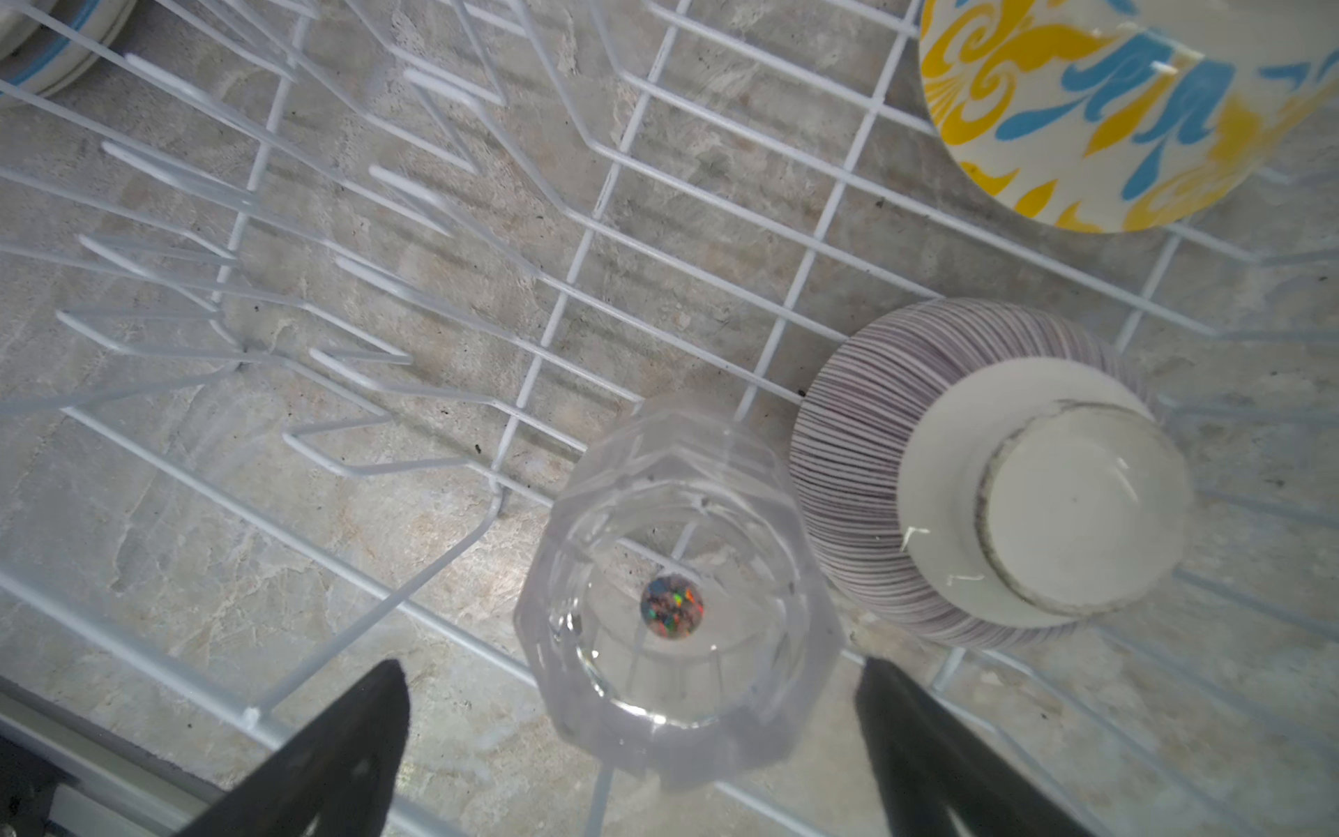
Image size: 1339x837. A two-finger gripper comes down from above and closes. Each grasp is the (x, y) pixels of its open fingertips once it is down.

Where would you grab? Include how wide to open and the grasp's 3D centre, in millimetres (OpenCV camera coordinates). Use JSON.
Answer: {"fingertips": [[511, 550], [853, 588]], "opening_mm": 90, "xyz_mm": [11, 37, 124]}

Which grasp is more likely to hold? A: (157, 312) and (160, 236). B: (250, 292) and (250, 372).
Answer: A

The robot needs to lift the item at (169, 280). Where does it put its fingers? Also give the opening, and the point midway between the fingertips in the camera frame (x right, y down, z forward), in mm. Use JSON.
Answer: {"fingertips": [[164, 236], [165, 315]], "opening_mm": 31, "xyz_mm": [-200, -58, 201]}

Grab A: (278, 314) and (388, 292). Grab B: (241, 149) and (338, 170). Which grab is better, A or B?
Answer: B

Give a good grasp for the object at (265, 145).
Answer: [[238, 183], [343, 156]]

